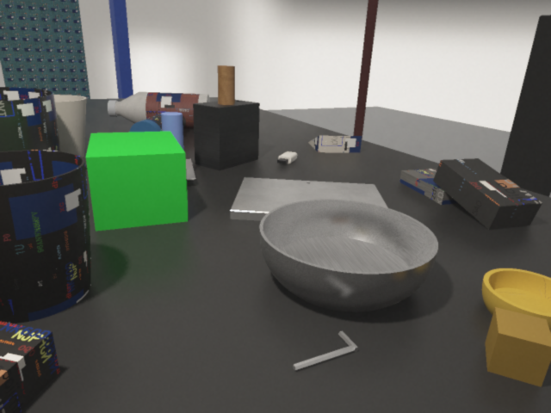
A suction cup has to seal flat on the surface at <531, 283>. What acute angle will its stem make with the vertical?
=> ~81 degrees
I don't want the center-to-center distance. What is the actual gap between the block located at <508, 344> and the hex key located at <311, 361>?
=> ~6cm
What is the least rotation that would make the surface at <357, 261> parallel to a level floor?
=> ~0 degrees
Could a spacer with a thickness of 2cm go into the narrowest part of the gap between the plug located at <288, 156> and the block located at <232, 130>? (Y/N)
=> Y
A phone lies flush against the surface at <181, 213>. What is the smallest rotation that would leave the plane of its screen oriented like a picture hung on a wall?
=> ~0 degrees
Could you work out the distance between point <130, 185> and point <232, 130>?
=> ~21cm
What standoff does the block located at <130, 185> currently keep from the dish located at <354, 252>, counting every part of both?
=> ~9cm
